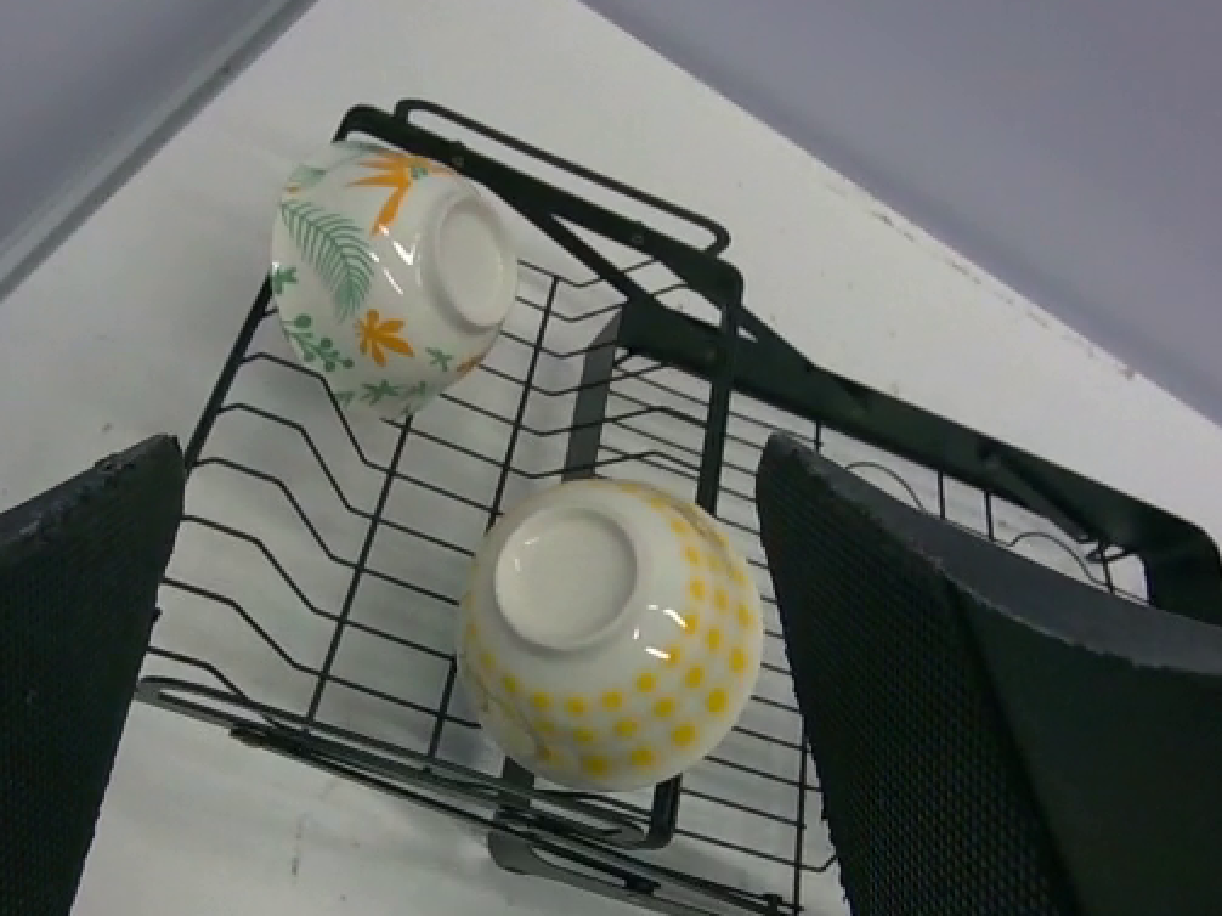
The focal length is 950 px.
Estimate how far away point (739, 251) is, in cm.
64.4
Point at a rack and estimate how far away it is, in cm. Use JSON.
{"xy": [331, 535], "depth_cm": 46.2}
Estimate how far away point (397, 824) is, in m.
0.41
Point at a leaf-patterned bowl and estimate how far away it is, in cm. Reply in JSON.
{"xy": [394, 258], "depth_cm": 34.6}
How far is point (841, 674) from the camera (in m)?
0.11
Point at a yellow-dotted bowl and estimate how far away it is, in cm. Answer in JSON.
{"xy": [611, 603], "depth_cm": 31.5}
